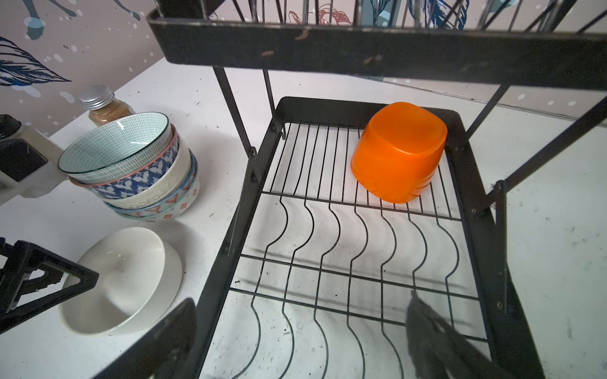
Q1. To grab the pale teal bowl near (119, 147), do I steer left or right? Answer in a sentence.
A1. Horizontally, the pale teal bowl near (119, 147) is offset from the gripper to the left.

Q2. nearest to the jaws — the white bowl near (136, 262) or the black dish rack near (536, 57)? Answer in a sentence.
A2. Of the white bowl near (136, 262) and the black dish rack, the one with less distance to the fingertips is the black dish rack.

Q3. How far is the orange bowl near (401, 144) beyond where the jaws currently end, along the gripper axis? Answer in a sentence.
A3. Ignoring sideways offset, the orange bowl near (401, 144) is ahead of the fingertips along the approach axis by 18.1 centimeters.

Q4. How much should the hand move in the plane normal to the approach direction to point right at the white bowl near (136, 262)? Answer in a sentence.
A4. To line the gripper up with the white bowl near (136, 262) in its own frame, it should move 22.8 centimeters left and 13.4 centimeters down.

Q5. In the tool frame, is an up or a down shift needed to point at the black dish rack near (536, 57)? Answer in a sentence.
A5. In gripper coordinates, the vertical direction toward the black dish rack near (536, 57) is up.

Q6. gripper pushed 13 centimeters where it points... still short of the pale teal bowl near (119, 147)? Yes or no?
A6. Yes

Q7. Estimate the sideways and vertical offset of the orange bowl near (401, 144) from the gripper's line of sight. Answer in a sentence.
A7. The alignment correction needed for the orange bowl near (401, 144) in the gripper's frame is 11.9 centimeters right and 1.6 centimeters up.

